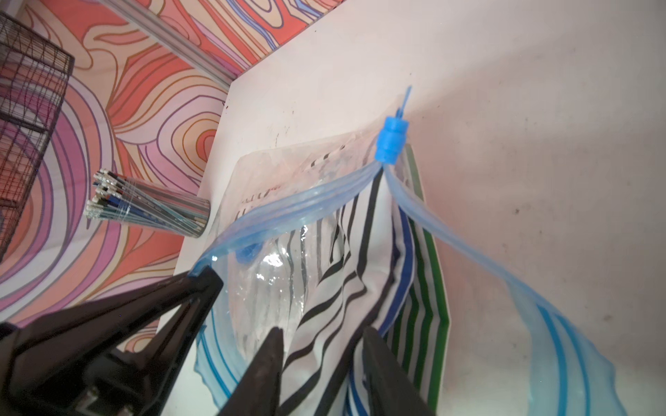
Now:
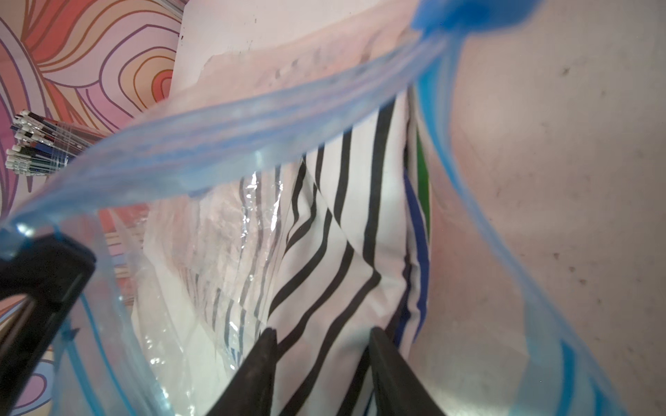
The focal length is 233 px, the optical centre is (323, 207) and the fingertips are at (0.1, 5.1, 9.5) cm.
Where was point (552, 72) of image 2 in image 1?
[508, 210]
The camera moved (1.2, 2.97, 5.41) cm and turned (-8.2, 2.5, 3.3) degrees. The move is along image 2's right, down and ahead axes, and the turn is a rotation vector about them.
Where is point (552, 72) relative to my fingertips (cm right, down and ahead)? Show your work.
Match in image 1: (508, 210)
Lens distortion: small, but non-square pixels can throw off triangulation
Depth by eye ~ 10.8 cm
Right of the camera ~ 10.6 cm
Down from the camera ~ -5.9 cm
Offset = (right, down, depth) - fingertips = (10.6, -5.9, 10.8) - (0.1, 5.1, 9.5) = (10.5, -11.0, 1.3) cm
Between the fingers? no
